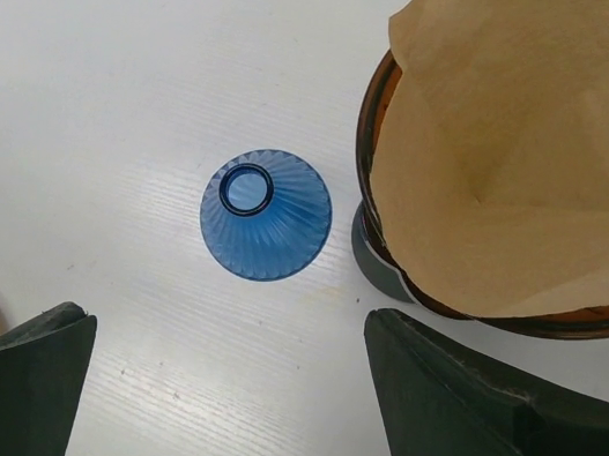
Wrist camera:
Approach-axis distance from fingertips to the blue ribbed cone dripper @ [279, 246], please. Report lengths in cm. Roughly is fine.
14cm.
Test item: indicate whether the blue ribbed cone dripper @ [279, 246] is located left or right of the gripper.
Right.
